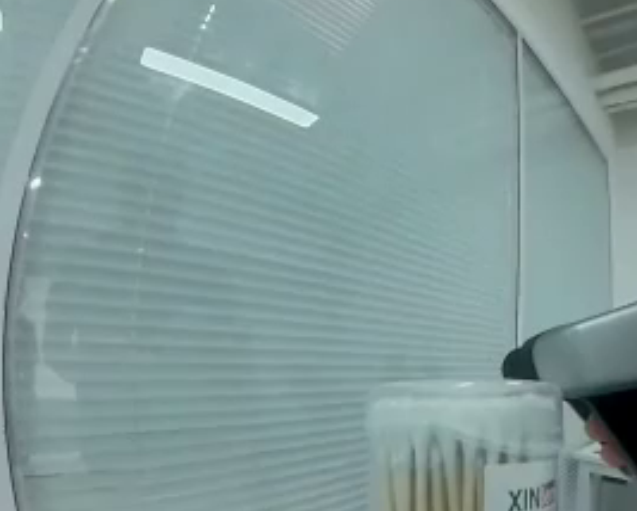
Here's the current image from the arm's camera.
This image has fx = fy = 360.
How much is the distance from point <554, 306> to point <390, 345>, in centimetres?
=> 73.3
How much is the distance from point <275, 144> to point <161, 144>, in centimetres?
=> 16.7
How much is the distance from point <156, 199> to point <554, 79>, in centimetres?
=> 148.8
